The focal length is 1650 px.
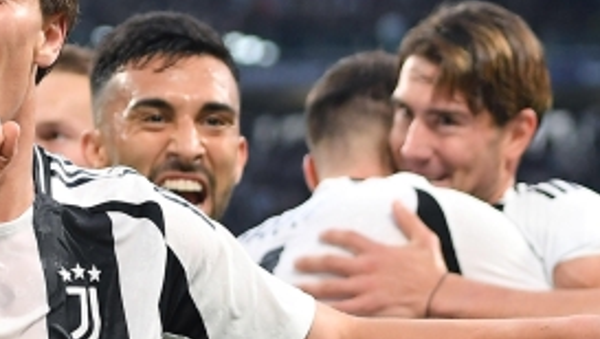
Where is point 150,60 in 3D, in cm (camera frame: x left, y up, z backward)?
(42, 31, -463)

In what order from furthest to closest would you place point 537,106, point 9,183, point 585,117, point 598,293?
point 585,117
point 537,106
point 598,293
point 9,183

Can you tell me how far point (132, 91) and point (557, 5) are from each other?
63.1 ft

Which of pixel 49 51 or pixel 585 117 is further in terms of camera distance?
pixel 585 117

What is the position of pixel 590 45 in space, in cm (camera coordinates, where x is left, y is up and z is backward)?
(-388, 166, -2223)

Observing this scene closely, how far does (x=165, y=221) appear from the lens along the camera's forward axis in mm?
3105

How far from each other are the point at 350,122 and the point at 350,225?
0.95 metres

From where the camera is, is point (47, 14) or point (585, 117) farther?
point (585, 117)

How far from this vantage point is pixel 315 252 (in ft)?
14.1

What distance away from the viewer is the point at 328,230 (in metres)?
4.31

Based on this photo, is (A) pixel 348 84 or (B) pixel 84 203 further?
(A) pixel 348 84

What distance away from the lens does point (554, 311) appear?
4.20 meters

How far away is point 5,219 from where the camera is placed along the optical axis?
2.98m

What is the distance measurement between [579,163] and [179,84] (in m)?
18.5

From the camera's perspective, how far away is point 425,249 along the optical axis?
420cm

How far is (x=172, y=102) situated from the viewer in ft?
15.0

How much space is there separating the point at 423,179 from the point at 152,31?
0.88 m

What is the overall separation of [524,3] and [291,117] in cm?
379

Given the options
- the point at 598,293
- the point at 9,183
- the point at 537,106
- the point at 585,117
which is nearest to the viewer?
the point at 9,183

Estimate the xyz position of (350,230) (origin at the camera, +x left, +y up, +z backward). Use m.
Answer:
(-0.13, -0.16, -4.29)

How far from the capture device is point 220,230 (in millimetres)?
3212

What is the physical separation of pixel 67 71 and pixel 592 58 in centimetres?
1682

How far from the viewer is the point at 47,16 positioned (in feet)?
9.90
